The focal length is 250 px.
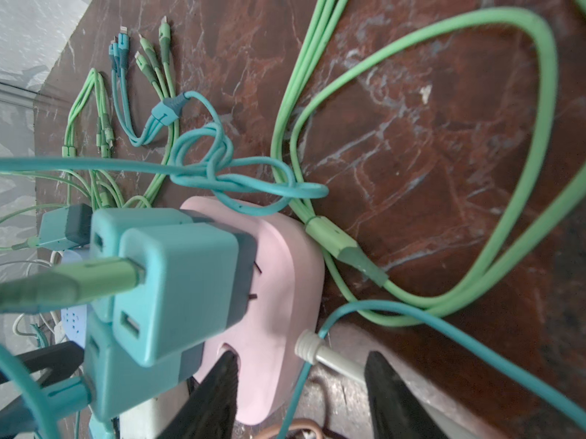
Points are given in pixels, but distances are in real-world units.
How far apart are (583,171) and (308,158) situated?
0.100 meters

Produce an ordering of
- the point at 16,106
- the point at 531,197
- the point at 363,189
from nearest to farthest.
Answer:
the point at 531,197, the point at 363,189, the point at 16,106

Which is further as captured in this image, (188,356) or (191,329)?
(188,356)

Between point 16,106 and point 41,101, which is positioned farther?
point 16,106

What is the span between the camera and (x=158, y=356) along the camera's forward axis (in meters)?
0.082

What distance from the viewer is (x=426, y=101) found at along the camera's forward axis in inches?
3.87

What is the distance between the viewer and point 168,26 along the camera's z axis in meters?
0.210

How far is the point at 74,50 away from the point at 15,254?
0.489 meters

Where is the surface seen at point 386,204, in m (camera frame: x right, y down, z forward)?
(0.041, -0.006, 0.108)

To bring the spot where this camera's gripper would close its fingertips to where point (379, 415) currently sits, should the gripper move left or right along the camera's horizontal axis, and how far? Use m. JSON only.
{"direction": "right", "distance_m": 0.027}

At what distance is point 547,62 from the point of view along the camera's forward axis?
0.246 feet

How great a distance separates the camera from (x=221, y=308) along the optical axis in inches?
3.97

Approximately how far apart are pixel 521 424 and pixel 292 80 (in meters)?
0.164

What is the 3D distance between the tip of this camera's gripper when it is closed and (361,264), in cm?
4.4

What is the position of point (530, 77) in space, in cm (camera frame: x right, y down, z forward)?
(7.9, -4.4, 8.0)

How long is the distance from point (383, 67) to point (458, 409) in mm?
133

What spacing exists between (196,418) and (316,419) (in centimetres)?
9.2

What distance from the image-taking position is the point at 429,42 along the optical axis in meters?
0.097

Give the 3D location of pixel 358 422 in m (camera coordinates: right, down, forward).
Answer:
(0.031, 0.090, 0.116)

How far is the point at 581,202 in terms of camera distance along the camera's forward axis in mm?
73

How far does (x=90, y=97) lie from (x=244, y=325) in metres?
0.384

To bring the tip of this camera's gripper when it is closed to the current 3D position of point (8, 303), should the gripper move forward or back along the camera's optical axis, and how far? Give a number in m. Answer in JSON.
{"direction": "back", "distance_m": 0.036}

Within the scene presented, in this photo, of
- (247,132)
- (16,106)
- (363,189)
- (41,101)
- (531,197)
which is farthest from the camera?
(16,106)

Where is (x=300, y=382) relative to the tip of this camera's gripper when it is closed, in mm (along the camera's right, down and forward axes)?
(3, 26, 30)

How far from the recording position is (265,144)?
15.0cm

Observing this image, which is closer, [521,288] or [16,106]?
[521,288]

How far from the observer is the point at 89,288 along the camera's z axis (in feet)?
0.219
